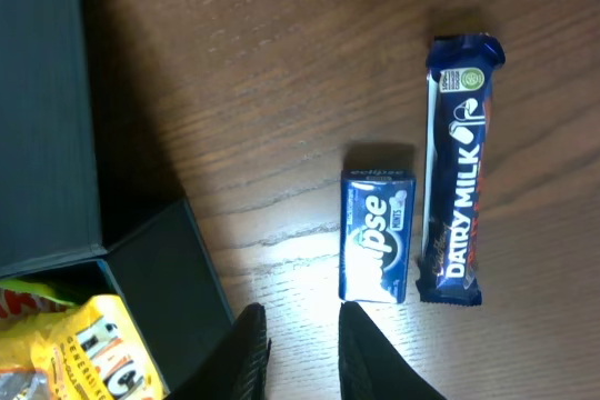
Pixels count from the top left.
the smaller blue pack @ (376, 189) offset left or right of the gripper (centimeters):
4.0 right
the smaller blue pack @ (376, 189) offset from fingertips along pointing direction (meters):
0.102
